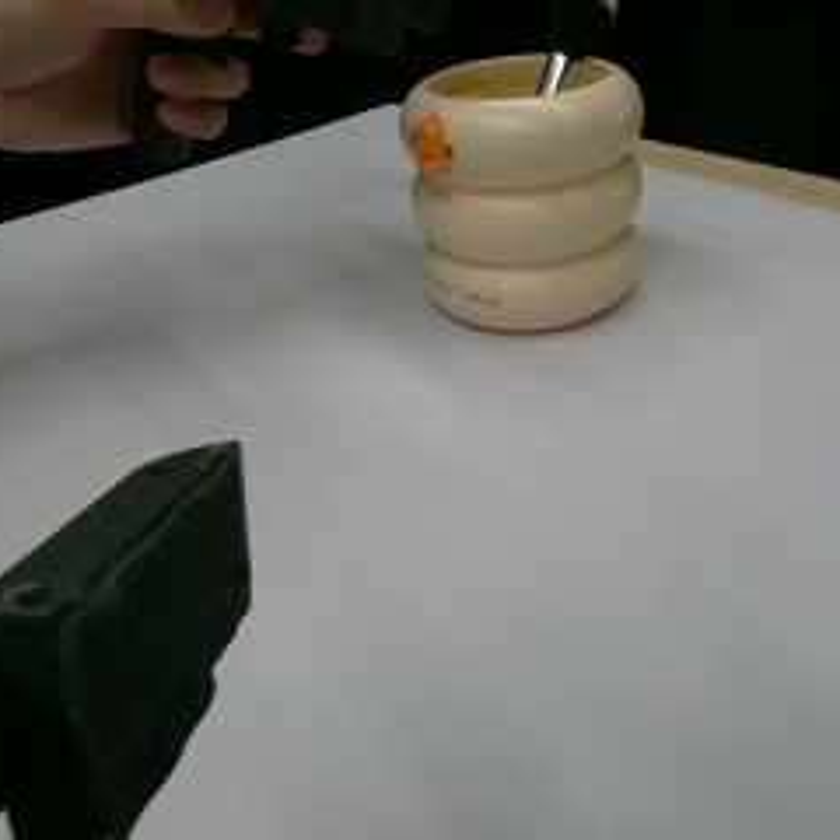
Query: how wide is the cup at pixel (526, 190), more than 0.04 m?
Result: yep
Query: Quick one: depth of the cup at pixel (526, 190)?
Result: 30 cm
